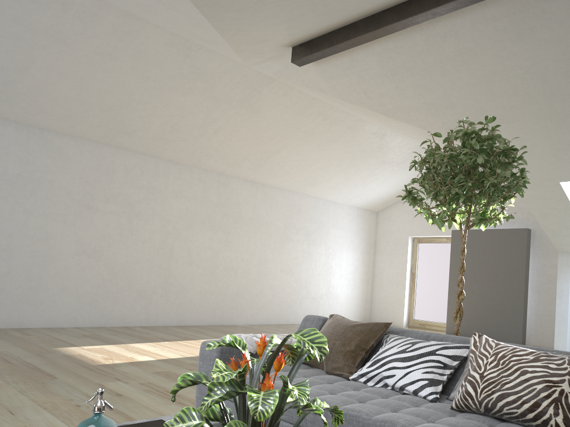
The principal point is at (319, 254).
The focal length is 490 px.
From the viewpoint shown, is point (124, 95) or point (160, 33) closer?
point (160, 33)

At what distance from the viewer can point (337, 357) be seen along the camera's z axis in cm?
279

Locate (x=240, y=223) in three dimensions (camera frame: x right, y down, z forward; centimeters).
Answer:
(-149, -59, 937)

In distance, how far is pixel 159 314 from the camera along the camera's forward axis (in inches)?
323

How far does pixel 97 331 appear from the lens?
7.01m

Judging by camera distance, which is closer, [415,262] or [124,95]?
[124,95]

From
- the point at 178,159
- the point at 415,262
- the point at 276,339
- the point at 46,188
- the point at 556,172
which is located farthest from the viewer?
the point at 415,262

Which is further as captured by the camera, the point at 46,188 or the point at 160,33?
the point at 46,188

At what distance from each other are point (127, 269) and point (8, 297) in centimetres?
167

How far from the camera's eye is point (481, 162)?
2.75 m

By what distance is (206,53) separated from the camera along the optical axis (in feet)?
20.2

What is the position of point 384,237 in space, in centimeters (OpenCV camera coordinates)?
(161, -43, 1221)

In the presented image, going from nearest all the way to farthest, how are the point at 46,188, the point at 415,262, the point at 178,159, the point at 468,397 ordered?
1. the point at 468,397
2. the point at 46,188
3. the point at 178,159
4. the point at 415,262

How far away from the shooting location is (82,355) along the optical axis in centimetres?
503

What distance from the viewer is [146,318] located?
8.03 m

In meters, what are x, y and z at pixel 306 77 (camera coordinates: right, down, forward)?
(-0.16, -2.27, 6.34)

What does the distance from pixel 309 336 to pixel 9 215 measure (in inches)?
270

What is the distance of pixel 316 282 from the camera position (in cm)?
1087

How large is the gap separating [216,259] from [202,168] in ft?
5.40

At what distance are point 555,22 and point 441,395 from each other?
12.4 ft

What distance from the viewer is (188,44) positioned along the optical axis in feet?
19.5

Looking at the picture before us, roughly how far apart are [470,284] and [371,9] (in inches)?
265

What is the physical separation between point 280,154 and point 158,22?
3.71 m
